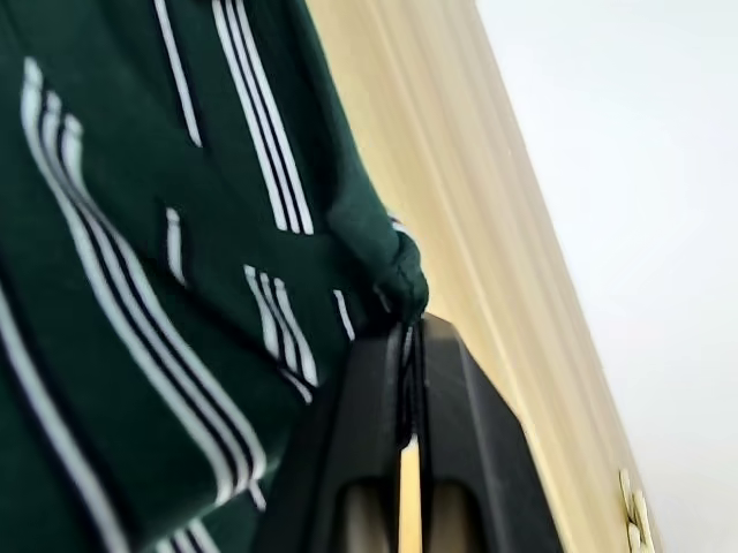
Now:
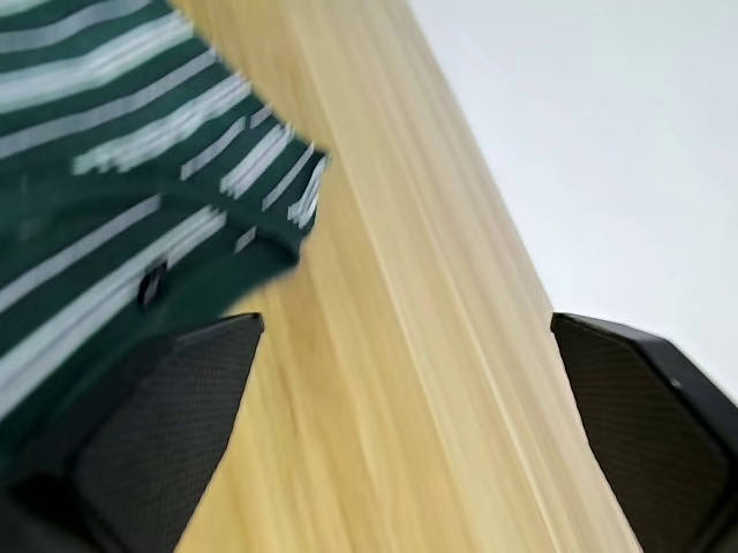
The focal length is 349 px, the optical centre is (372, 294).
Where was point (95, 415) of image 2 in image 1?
on the gripper
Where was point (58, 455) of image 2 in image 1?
on the gripper
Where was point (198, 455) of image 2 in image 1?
on the gripper
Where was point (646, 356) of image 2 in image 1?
on the gripper
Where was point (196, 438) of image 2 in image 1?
on the gripper
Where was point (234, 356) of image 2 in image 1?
on the gripper
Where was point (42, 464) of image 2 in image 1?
on the gripper
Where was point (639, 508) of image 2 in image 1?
on the gripper
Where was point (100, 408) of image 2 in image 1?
on the gripper
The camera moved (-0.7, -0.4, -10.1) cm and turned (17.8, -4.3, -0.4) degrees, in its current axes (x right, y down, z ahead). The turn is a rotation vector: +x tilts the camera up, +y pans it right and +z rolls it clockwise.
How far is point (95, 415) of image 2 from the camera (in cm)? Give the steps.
In image 1: it moves with the camera, so can't triangulate
Depth by eye ≈ 5.0 cm
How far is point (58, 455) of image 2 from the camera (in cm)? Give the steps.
In image 1: it moves with the camera, so can't triangulate
Depth by eye ≈ 4.5 cm
